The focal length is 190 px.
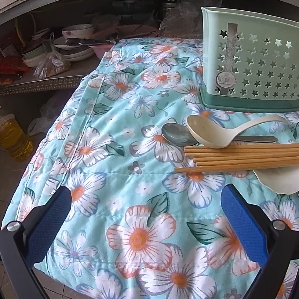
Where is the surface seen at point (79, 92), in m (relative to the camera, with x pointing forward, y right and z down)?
(0.320, -0.130, -0.105)

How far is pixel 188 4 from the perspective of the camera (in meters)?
0.467

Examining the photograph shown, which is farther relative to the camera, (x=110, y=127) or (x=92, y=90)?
(x=92, y=90)

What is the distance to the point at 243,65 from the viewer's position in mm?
206

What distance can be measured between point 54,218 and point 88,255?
0.093 metres

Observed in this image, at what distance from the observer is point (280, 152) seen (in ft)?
0.654

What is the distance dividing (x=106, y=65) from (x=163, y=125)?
0.262m

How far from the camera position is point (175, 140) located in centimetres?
23.0

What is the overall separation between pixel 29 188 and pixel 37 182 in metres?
0.015

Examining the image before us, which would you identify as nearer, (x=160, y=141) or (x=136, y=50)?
(x=160, y=141)

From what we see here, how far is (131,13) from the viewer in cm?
68.3

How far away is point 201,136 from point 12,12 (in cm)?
66.5

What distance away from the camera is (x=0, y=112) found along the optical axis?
684 mm

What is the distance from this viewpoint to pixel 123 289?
134 millimetres

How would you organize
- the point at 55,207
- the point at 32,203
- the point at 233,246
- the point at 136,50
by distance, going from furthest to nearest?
the point at 136,50, the point at 32,203, the point at 233,246, the point at 55,207

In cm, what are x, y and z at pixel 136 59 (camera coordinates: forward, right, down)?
(37.7, -2.9, -19.7)

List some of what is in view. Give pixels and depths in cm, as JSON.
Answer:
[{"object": "floral cloth", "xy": [133, 183], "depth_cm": 20.1}, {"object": "mint-green utensil holder", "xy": [252, 67], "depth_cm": 20.4}, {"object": "oil bottle", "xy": [8, 134], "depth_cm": 72.6}, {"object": "white ceramic spoon", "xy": [295, 178], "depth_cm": 18.3}, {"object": "metal spoon", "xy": [176, 134], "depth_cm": 23.7}, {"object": "shelf", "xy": [49, 82], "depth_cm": 64.8}]

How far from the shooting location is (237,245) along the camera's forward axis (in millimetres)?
149
